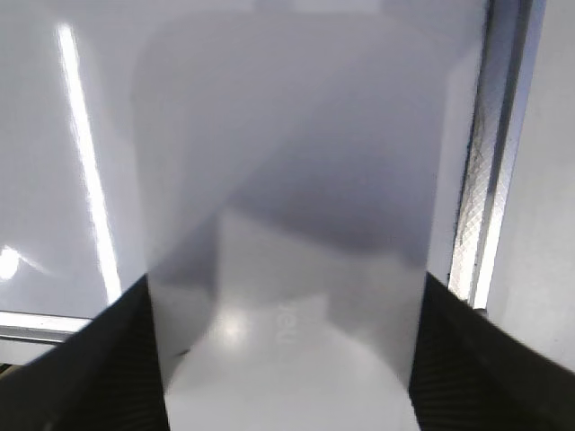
**If I'm looking through this camera, how far away is the spot at (97, 342)?
A. 8.1 cm
B. 5.2 cm**
A.

**Is the white block located at (296, 269) out past 20 cm from the camera?
A. No
B. Yes**
A.

**what depth is the spot at (174, 162) at
A. 8.7 cm
B. 4.2 cm**
A.

**So which is further, the spot at (125, 61) or the spot at (241, 323)?
A. the spot at (125, 61)
B. the spot at (241, 323)**
A.

**Tell me if the spot at (429, 400) is beyond 13 cm from the camera.
A. Yes
B. No**
B.

**From this vantage point, how far off is the spot at (223, 134)?
A. 18.1 cm
B. 8.6 cm**
B.

